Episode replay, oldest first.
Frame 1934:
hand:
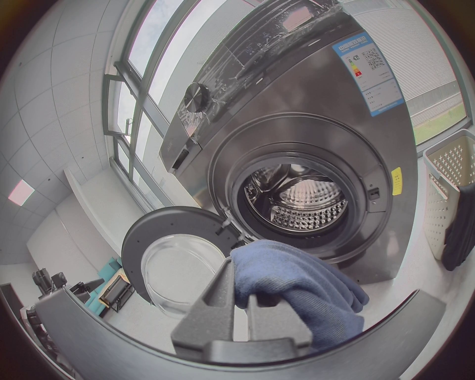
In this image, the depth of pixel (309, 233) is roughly 0.38 meters.
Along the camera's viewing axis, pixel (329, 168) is 0.19 meters out.
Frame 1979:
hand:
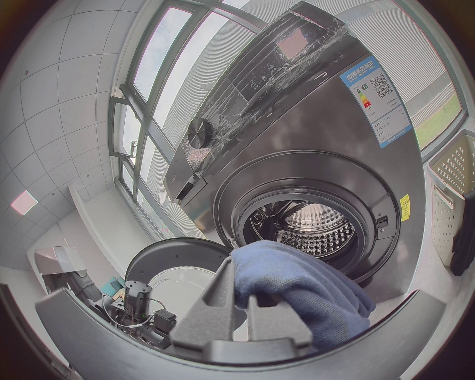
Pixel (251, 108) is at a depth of 0.16 meters.
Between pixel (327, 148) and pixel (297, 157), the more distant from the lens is pixel (297, 157).
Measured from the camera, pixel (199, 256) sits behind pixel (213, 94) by 0.15 meters.
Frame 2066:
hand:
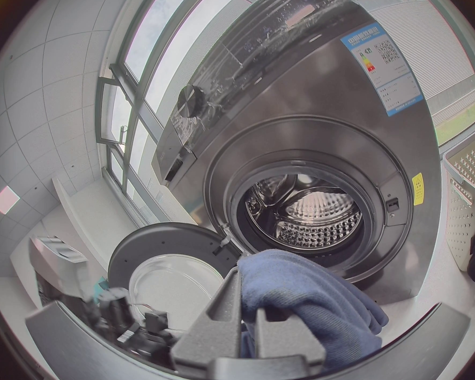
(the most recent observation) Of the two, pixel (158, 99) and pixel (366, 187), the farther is pixel (158, 99).
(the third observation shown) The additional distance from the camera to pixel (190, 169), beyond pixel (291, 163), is 0.11 meters.
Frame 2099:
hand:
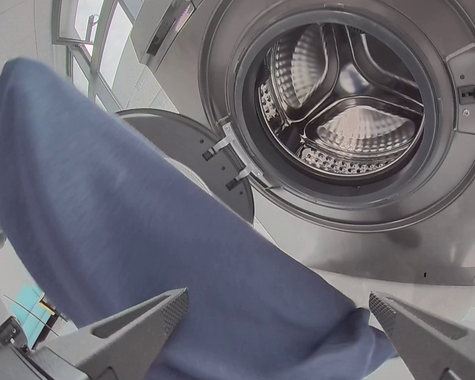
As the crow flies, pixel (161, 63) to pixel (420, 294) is 0.79 meters.
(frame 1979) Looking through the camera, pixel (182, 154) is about 0.29 meters away.
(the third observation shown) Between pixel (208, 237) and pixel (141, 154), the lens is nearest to pixel (208, 237).
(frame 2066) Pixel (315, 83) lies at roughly 0.13 meters from the camera.
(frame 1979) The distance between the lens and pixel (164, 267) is 0.31 meters.
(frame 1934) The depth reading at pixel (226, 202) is 0.38 meters.
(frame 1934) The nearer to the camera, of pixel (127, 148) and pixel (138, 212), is pixel (127, 148).
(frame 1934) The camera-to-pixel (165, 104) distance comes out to 1.18 meters.
